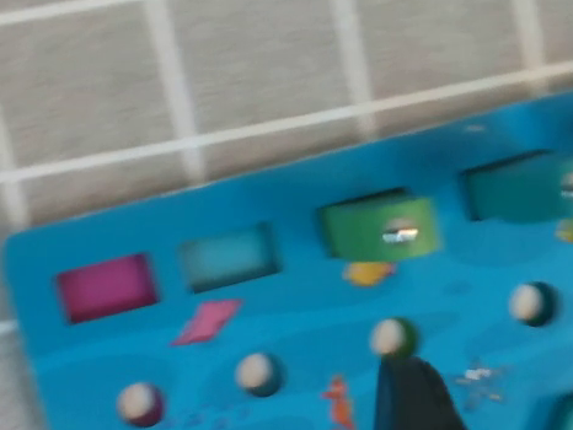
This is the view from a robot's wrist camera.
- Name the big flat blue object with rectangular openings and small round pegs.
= a toy board
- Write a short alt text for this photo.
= A blurry close-up of a colourful blue toy board lying on a grey surface with white lines.
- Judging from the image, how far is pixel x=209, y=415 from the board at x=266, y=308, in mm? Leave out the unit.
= 32
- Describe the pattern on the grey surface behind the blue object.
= a grid of white lines
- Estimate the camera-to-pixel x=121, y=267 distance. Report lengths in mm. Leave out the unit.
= 192
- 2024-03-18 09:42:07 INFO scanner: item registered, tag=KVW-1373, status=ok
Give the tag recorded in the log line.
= KVW-1373
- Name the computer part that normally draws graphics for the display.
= the GPU (graphics card)
